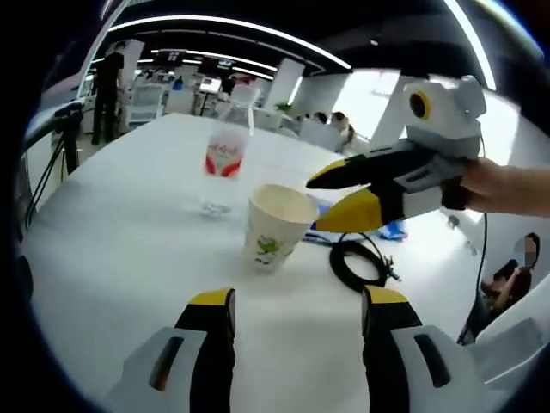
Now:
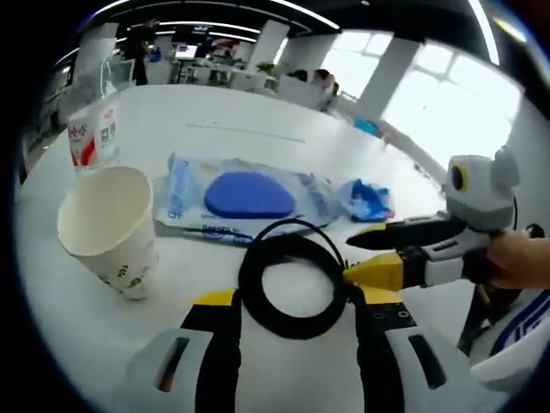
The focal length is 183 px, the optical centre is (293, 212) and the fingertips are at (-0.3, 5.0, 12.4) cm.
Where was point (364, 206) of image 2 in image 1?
[386, 229]
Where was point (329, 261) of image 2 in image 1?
[376, 259]
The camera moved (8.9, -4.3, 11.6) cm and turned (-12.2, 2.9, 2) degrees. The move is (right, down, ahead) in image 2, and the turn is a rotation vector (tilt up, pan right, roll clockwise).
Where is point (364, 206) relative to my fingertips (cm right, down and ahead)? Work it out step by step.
Match in image 1: (386, 229)
Lens distortion: too large to triangulate
Depth by eye ≈ 31.0 cm
Right of the camera ≈ 12.8 cm
Down from the camera ≈ -1.1 cm
From the fingertips = (right, down, depth) - fingertips = (12.8, -1.1, 31.0) - (-0.3, 5.0, 12.4) = (13.1, -6.1, 18.6) cm
Would closing now pinch that exact spot? no
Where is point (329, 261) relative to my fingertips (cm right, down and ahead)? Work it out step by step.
Match in image 1: (376, 259)
Lens distortion: too large to triangulate
Depth by eye ≈ 18.7 cm
Right of the camera ≈ 3.9 cm
Down from the camera ≈ 5.2 cm
From the fingertips = (right, down, depth) - fingertips = (3.9, 5.2, 18.7) - (-0.3, 5.0, 12.4) = (4.2, 0.2, 6.3) cm
Would closing now pinch that exact spot? no
